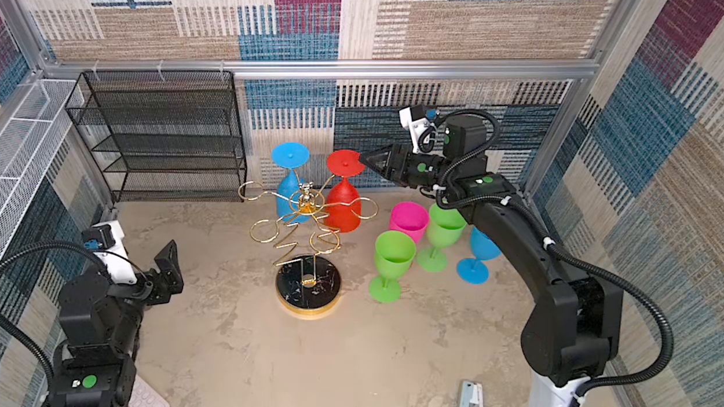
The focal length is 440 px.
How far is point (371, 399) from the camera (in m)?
0.876
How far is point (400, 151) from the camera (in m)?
0.765
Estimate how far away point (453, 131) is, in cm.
70.2
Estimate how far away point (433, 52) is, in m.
0.961
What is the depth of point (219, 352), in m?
0.936
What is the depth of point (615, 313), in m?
0.523
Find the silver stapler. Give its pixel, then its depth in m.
(471, 397), 0.846 m
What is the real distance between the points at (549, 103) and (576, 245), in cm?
35.1
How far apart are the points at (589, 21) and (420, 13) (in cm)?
35.4
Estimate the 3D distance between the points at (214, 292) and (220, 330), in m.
0.101
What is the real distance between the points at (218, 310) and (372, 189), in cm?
56.7
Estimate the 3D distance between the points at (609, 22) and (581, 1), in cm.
7.8
